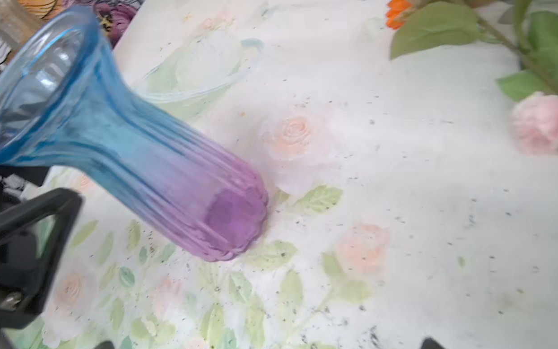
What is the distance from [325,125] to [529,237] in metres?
0.199

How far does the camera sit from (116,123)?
0.607ft

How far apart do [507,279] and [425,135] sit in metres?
0.129

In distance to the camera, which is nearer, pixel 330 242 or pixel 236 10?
pixel 330 242

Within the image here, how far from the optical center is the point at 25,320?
168 millimetres

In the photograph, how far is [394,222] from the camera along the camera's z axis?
0.885ft

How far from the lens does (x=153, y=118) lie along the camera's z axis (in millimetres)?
209

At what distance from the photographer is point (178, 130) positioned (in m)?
0.228

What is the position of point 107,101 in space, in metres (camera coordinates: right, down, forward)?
(-0.102, -0.040, 0.176)

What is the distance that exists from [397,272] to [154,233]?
29.1 cm

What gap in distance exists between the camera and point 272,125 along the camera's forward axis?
37.8cm

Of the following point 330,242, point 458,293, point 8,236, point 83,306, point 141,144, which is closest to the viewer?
point 8,236

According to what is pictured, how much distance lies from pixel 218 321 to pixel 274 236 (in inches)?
3.82

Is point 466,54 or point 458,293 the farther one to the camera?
point 466,54

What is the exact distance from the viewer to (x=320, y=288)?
0.271 metres

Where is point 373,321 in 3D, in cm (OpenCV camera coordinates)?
(7.6, 11.2, 24.3)

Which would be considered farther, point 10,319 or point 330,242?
point 330,242

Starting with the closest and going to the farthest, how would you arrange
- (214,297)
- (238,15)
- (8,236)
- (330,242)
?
(8,236) < (330,242) < (214,297) < (238,15)

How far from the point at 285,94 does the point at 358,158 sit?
0.445ft

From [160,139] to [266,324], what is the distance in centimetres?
18.1

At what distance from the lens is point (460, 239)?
0.244 m

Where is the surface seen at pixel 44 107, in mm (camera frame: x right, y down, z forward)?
(-121, -32, 151)

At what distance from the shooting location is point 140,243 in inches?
15.13
